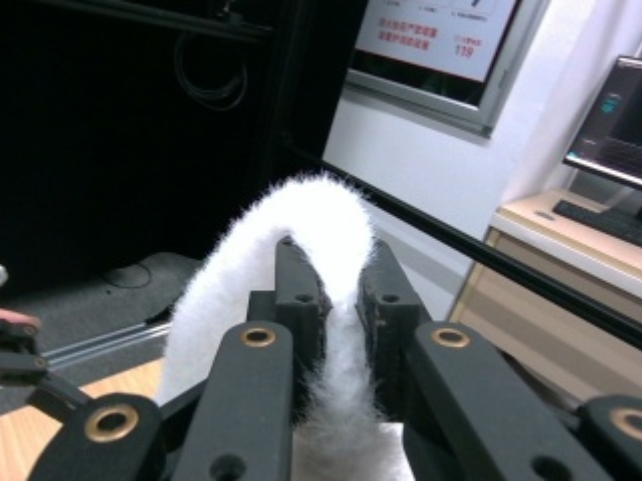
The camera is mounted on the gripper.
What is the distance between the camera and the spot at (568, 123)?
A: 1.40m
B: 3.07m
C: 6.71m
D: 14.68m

A

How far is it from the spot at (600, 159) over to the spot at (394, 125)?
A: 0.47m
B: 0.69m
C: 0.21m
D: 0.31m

B

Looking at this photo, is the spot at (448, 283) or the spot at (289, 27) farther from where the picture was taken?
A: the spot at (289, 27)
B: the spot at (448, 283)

B

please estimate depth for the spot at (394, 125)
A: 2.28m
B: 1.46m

B

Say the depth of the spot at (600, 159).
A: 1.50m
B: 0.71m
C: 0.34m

A

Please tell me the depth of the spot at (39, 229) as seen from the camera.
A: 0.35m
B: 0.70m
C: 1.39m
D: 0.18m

C

